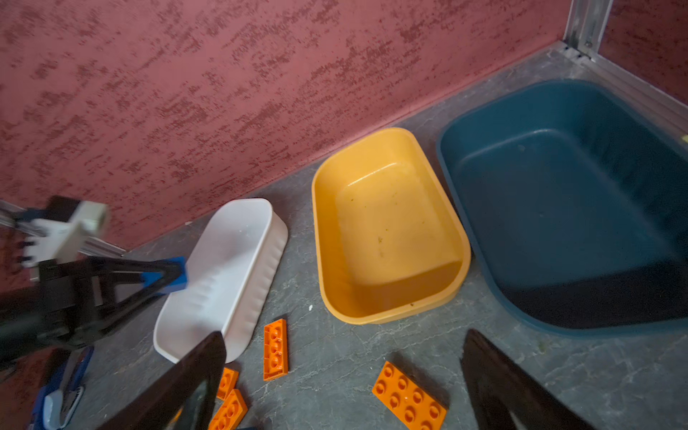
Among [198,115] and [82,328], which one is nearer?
[82,328]

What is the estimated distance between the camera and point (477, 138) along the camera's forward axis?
32.3 centimetres

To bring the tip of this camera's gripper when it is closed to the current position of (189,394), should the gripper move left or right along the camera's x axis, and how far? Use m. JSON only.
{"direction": "left", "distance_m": 0.046}

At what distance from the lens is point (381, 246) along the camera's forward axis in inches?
13.18

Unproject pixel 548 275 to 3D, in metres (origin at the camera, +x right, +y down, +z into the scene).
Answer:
(0.205, 0.061, 0.237)

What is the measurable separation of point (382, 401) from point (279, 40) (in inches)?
17.99

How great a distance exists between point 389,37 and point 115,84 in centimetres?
44.6

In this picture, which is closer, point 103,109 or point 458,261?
point 458,261

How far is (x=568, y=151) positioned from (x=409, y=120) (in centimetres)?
22.9

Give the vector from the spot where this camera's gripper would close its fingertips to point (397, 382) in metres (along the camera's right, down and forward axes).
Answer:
(0.057, 0.109, 0.143)

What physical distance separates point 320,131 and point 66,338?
1.420ft

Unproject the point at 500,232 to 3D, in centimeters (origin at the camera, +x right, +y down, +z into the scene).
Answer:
(18.2, 2.5, 27.4)

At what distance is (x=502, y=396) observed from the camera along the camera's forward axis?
0.069 metres

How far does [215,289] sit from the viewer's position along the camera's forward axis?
17.75 inches

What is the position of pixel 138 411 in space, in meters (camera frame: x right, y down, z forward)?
(-0.051, 0.048, 0.061)

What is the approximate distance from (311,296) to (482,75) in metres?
0.470

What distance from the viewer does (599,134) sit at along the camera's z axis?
252 mm

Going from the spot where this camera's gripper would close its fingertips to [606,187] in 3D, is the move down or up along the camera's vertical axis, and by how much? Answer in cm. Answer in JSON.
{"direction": "up", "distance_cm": 7.0}

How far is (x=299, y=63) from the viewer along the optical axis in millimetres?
396

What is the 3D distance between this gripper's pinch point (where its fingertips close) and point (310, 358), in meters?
0.253

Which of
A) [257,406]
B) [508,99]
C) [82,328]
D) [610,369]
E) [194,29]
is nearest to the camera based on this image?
[610,369]

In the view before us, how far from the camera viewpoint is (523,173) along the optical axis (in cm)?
29.5

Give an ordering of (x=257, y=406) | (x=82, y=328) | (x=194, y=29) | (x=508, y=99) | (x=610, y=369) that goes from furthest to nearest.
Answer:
(x=194, y=29), (x=257, y=406), (x=508, y=99), (x=82, y=328), (x=610, y=369)

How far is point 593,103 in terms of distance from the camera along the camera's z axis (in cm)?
24.9

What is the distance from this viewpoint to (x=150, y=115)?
1.434 ft

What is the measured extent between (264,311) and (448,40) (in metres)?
0.501

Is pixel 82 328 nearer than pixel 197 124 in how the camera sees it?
Yes
